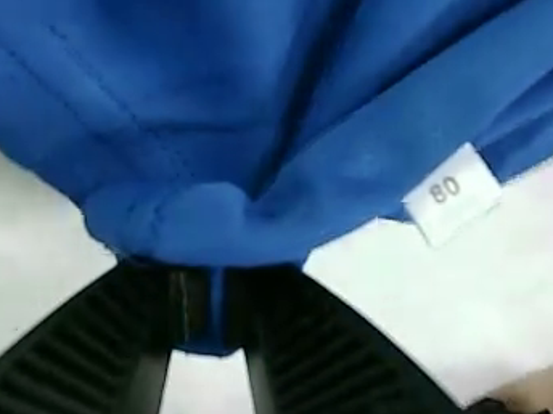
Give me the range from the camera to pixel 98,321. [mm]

Along the camera's viewing axis, pixel 98,321 is 105 mm out.

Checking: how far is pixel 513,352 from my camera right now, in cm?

Pixel 513,352 sits 23.4 cm from the camera.

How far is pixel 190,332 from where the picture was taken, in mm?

The camera is separated from pixel 190,332 by 125 mm.

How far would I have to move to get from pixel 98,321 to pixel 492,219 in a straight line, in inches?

Going straight from pixel 98,321 to pixel 492,219 covers 4.8 in.

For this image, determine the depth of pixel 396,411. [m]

The range from the camera to pixel 396,411 is 0.091 m.

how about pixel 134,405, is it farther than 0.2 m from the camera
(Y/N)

N

